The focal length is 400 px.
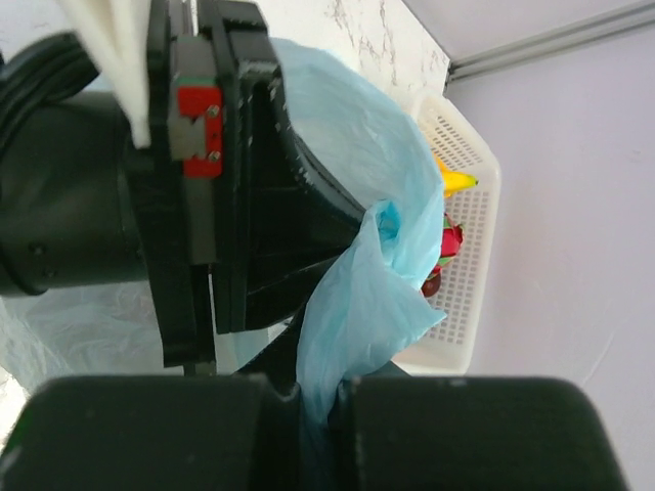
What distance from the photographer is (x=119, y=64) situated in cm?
6.8

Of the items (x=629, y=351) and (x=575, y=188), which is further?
(x=575, y=188)

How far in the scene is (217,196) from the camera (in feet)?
0.297

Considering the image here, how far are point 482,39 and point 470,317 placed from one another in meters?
0.470

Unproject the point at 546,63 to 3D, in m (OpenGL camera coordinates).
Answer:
(0.363, 0.301, -0.652)

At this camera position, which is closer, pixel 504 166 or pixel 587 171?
pixel 587 171

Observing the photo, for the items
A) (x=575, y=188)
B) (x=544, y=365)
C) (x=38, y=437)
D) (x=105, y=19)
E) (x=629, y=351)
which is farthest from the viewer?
(x=575, y=188)

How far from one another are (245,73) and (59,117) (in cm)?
5.2

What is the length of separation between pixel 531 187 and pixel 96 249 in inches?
25.27

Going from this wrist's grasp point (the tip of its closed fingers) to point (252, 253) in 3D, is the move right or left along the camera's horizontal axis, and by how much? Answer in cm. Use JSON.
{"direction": "left", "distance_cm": 2.2}

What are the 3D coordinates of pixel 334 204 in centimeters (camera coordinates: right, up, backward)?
(0.3, 1.3, -12.5)

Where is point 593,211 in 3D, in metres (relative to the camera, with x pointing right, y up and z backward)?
(0.368, 0.049, -0.546)

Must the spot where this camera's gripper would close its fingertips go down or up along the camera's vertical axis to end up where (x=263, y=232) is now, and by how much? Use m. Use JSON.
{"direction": "up", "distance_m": 0.025}

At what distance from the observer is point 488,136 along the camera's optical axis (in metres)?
0.692

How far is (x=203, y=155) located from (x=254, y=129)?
0.68 inches

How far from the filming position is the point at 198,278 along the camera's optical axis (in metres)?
0.121

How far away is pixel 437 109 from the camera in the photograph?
518 millimetres

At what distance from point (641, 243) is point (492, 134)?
0.949 feet

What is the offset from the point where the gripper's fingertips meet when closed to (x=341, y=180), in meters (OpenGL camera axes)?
(0.008, 0.045, -0.001)

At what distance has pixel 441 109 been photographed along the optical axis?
51.9cm

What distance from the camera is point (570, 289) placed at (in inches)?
21.18

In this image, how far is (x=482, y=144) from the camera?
590mm

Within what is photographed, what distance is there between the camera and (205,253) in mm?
102

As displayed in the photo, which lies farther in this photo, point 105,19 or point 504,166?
point 504,166

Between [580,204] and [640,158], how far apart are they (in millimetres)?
88

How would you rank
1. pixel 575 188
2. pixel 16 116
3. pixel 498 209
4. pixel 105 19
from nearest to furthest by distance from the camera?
pixel 105 19, pixel 16 116, pixel 575 188, pixel 498 209

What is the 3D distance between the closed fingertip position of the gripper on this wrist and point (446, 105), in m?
0.450
